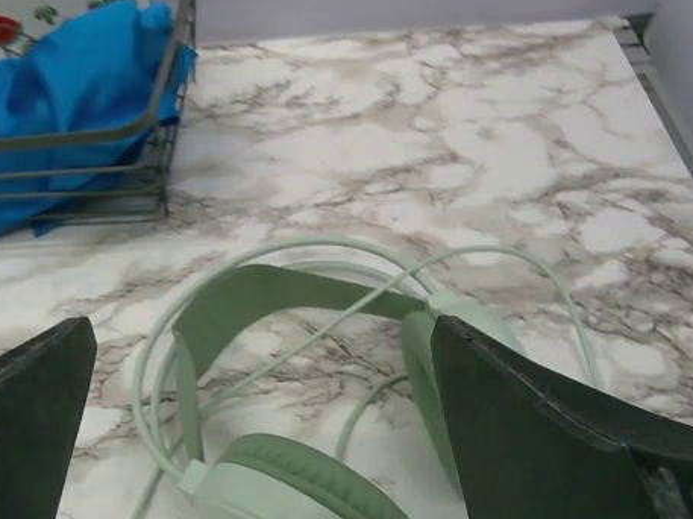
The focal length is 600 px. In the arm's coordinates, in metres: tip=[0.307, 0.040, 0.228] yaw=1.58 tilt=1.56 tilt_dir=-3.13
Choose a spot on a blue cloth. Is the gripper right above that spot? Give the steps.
Blue cloth: pixel (87, 78)
Spot straight below the gripper: (299, 484)
Offset right in the image ≈ -0.134 m
Offset up in the image ≈ 0.261 m
Image right, in the arm's axes = (cos(yaw), sin(yaw)) = (cos(1.58), sin(1.58)) = (-0.009, 1.000)
Image up, in the arm's axes = (-sin(yaw), cos(yaw)) = (-1.000, -0.009)
Move = offset right × image right + offset up × image up = -0.134 × (-0.009, 1.000) + 0.261 × (-1.000, -0.009) = (-0.260, -0.136) m
Goal = tip + move = (0.307, 0.040) + (-0.260, -0.136) = (0.047, -0.096) m
Distance to move = √((-0.260)² + (-0.136)²) = 0.293 m
Lined up (within 0.02 m)? 0.293 ≥ 0.02, so no
